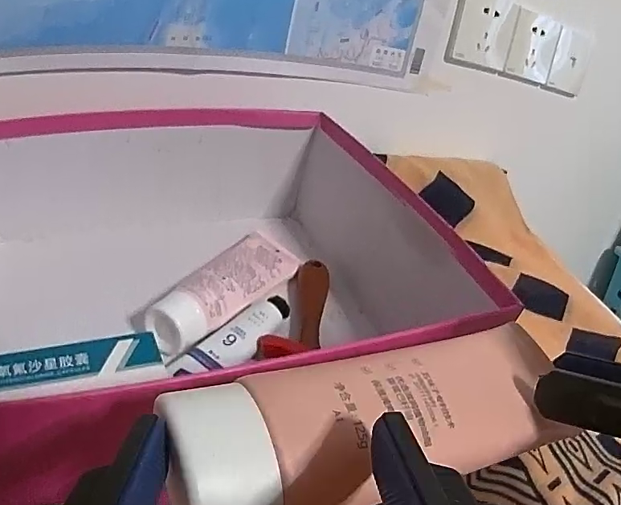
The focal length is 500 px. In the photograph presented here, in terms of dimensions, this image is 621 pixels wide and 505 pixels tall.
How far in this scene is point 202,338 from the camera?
290mm

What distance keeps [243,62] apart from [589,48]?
0.463 meters

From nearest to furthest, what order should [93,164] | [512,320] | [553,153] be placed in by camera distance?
1. [512,320]
2. [93,164]
3. [553,153]

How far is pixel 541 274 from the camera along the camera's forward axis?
487 mm

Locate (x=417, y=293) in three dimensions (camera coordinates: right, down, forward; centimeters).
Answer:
(7.0, 2.6, 31.7)

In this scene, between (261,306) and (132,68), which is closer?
(261,306)

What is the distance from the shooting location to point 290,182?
427mm

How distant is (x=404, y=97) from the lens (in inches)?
18.94

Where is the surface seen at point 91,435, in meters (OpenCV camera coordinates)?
(-0.076, 0.063, 0.152)

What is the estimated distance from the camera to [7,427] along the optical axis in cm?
13.2

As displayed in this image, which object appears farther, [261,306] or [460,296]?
[261,306]

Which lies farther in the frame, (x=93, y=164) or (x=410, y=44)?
(x=410, y=44)

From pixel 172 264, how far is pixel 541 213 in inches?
22.16

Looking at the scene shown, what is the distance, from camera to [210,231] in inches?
15.96

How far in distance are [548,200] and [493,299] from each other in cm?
50.4

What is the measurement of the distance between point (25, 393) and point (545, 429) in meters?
0.221

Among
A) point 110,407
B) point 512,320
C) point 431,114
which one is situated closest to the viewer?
point 110,407

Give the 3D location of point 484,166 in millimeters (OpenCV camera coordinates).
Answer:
(206, -104, 558)

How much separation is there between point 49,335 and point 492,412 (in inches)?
10.21

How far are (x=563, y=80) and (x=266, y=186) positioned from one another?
423mm

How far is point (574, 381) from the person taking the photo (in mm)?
155

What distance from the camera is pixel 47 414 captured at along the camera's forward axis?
5.36 inches

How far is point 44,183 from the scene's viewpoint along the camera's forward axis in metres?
0.321
